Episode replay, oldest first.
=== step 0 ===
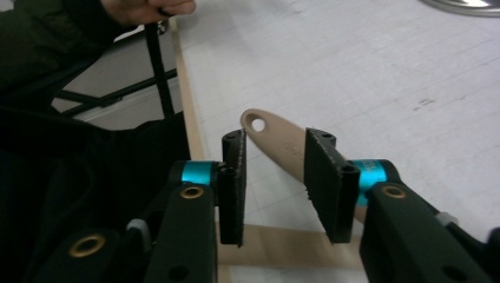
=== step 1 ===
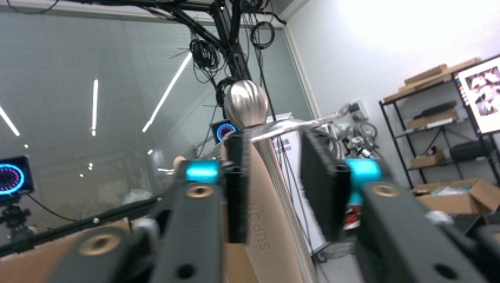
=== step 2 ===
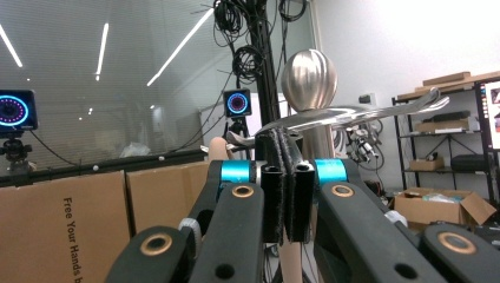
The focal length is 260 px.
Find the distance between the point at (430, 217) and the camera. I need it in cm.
206.8 centimeters.

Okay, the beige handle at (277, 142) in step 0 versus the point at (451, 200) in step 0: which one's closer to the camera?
The point at (451, 200) in step 0.

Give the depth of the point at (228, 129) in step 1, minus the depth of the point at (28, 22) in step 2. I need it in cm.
-93.9 centimeters.

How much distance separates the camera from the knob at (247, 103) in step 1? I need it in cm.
18.1 centimeters.

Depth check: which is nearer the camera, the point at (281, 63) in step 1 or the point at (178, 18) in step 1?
The point at (178, 18) in step 1.

